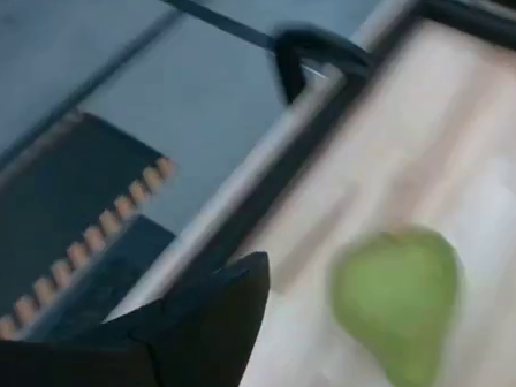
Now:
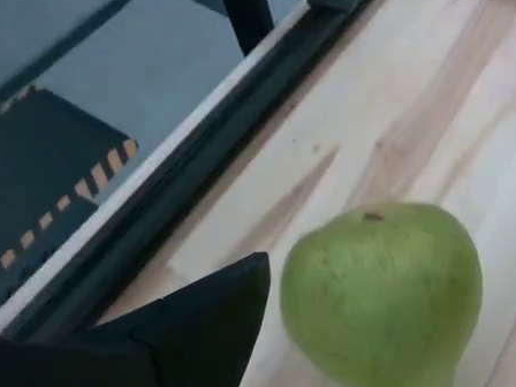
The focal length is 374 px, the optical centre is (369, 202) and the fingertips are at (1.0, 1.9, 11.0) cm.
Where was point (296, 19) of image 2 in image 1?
[328, 85]
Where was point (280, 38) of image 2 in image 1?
[315, 101]
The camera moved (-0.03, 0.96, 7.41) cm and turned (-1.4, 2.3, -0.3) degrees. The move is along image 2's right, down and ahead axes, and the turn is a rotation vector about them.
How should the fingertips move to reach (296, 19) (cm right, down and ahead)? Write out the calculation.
Match in image 1: (328, 85)
Lens distortion: small
With the camera's turn undone = (328, 85) rotated by (1.4, -2.3, 0.3) degrees = (313, 74)
Parallax in y = 74 - 19 = 55 px
Pixels from centre = 74 - 202 = -128 px
Depth = (focal length · move down - pixels from centre · move ahead) / parallax = (374 · 0.96 - (-128) · 7.41) / 55 = (359.04 - (-948.48)) / 55 = 1307.52 / 55 = 23.8 cm
Right of the camera ≈ -4.7 cm
Down from the camera ≈ -11.8 cm
Offset = (right, down, depth) - fingertips = (-4.7, -11.8, 23.8) - (1.0, 1.9, 11.0) = (-5.7, -13.7, 12.8) cm
Would closing now pinch that exact spot? no
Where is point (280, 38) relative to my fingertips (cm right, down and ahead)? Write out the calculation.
Match in image 1: (315, 101)
Lens distortion: small
With the camera's turn undone = (315, 101) rotated by (1.4, -2.3, 0.3) degrees = (300, 90)
Parallax in y = 90 - 38 = 52 px
Pixels from centre = 90 - 202 = -112 px
Depth = (focal length · move down - pixels from centre · move ahead) / parallax = (374 · 0.96 - (-112) · 7.41) / 52 = (359.04 - (-829.92)) / 52 = 1188.96 / 52 = 22.9 cm
Right of the camera = (x - centre x) · depth / focal length = (280 - 369) · 22.9 / 374 = -5.4 cm
Down from the camera = (y - centre y) · depth / focal length = (38 - 202) · 22.9 / 374 = -10.0 cm
Offset = (right, down, depth) - fingertips = (-5.4, -10.0, 22.9) - (1.0, 1.9, 11.0) = (-6.4, -11.9, 11.9) cm
Would closing now pinch that exact spot? no
